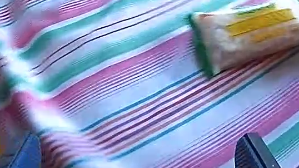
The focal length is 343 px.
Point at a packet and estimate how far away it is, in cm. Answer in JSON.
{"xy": [256, 36], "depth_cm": 24.8}
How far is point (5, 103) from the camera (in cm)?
24.9
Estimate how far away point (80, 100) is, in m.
0.25
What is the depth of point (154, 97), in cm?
24.6
